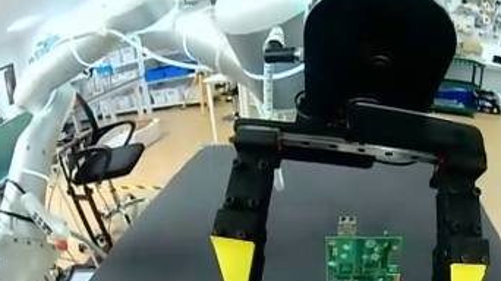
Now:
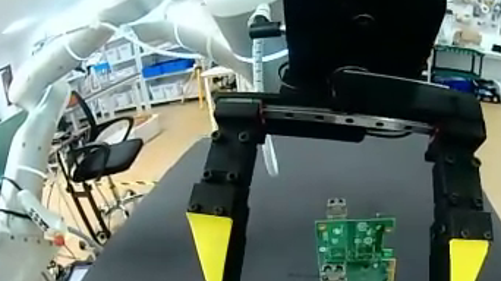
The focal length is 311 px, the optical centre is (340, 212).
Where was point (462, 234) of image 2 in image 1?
[462, 259]
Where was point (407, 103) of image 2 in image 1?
[415, 135]
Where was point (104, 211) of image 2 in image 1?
[104, 214]
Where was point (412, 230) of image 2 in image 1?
[413, 243]
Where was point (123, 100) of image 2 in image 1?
[125, 103]
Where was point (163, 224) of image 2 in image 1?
[167, 233]
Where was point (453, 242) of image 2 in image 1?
[454, 266]
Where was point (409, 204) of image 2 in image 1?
[410, 217]
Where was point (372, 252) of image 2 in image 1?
[378, 267]
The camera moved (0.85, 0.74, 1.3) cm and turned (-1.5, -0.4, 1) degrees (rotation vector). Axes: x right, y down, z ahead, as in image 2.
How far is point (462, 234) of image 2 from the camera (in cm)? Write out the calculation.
In image 1: (462, 259)
Lens distortion: too large to triangulate
Estimated depth ~ 12.0 cm
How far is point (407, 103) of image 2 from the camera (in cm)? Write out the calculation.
In image 1: (415, 135)
Lens distortion: too large to triangulate
Estimated depth ~ 13.9 cm
